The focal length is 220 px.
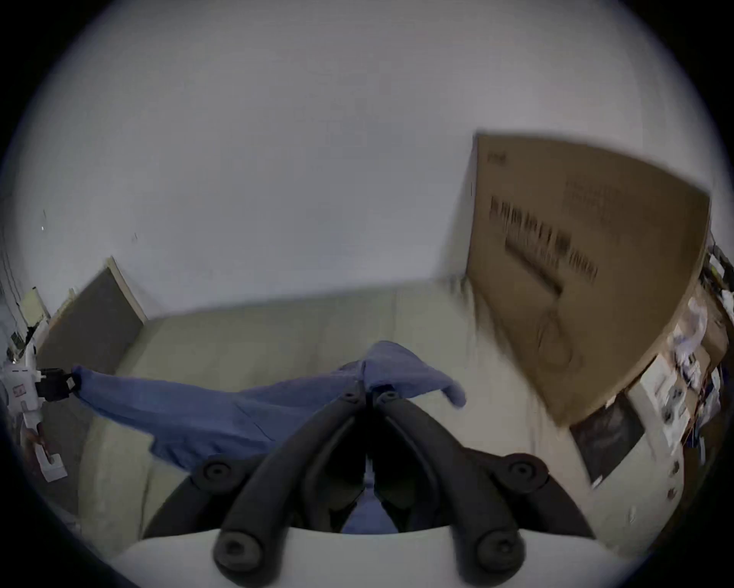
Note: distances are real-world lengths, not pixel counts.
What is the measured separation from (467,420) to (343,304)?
444 mm

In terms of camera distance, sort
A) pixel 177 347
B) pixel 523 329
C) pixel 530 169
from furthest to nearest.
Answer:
pixel 177 347, pixel 523 329, pixel 530 169

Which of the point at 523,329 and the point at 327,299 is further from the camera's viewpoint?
the point at 327,299

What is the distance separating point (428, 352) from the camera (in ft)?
1.526

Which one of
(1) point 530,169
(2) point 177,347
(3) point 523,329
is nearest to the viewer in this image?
(1) point 530,169

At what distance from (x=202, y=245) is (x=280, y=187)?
13.70 inches

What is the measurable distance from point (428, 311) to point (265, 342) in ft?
1.474

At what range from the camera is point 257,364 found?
476 mm

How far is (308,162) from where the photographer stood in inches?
18.99

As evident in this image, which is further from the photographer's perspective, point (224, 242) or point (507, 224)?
point (224, 242)

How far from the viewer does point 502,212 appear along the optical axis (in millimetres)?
445

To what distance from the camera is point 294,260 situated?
2.161 ft

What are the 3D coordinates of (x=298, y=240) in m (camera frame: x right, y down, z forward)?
(-0.204, -0.162, 0.617)

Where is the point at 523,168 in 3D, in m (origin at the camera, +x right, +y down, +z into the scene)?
(0.328, -0.263, 0.326)

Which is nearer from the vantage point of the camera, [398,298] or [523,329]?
[523,329]

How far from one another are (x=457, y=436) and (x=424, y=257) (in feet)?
1.750

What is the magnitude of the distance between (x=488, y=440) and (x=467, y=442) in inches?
1.61

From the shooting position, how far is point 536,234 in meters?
0.339

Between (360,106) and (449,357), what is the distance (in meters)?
0.636

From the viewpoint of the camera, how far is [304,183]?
1.688ft

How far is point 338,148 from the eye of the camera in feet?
1.535

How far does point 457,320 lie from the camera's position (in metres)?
0.533

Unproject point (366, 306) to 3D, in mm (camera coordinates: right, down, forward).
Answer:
(0, 35, 612)
